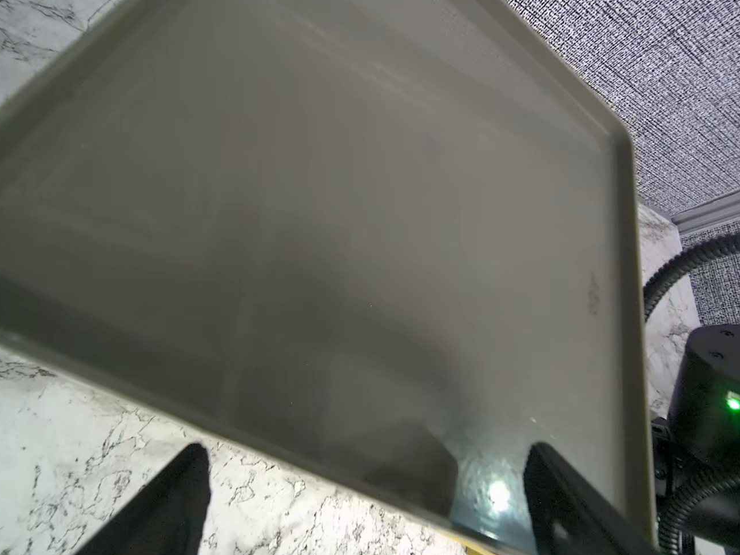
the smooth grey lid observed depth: 10.7 cm
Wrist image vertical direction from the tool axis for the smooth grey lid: up
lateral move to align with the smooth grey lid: left: 1.9 cm
